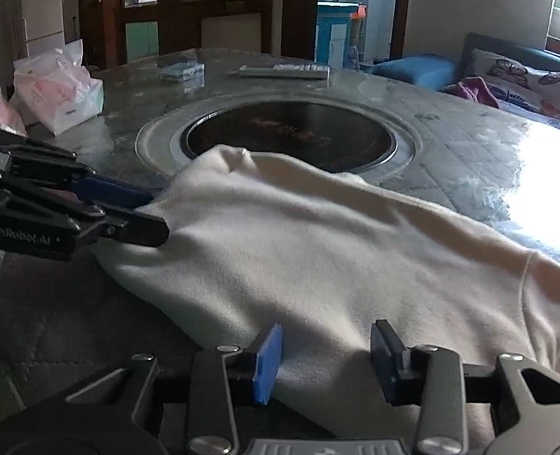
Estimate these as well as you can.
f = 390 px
point (x=243, y=376) depth (centimeters): 9.4
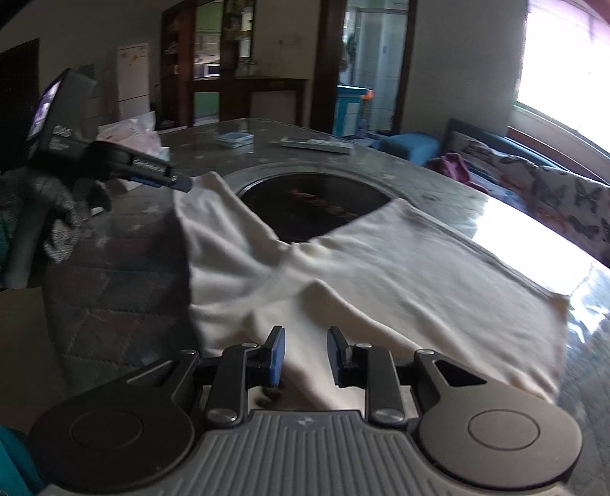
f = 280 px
point (x=340, y=188) depth (centimeters): 43.2
